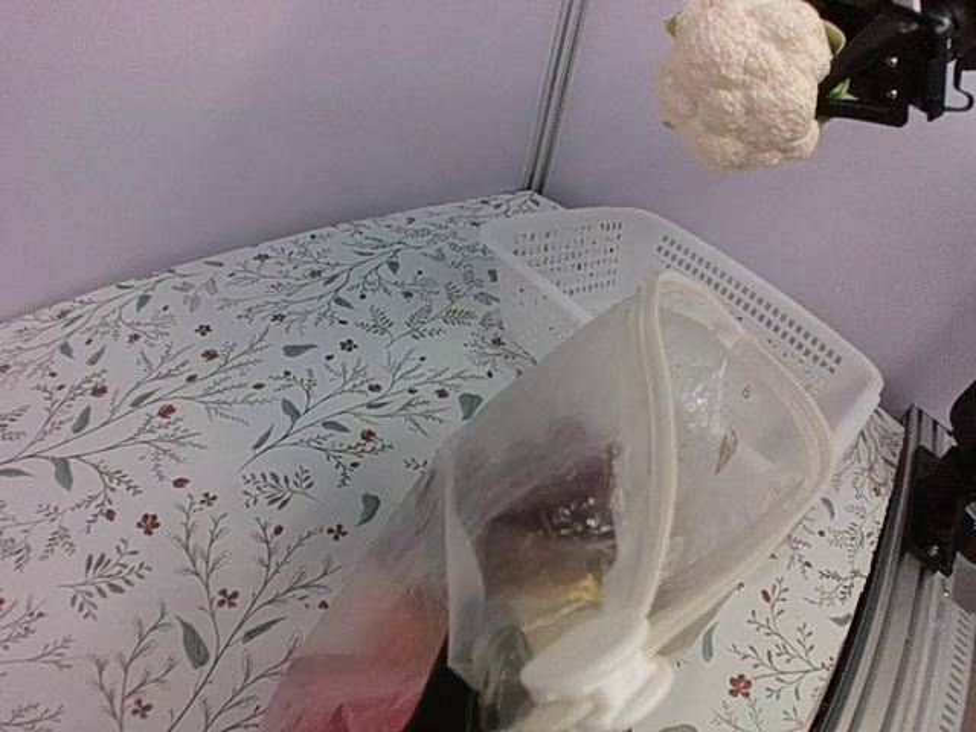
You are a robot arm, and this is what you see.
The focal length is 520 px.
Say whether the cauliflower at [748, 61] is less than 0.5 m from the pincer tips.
Yes.
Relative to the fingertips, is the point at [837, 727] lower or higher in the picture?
Lower.
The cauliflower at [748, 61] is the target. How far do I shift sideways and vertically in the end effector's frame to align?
Right 0.126 m, then up 0.130 m.
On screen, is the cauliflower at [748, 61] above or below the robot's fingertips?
Above.
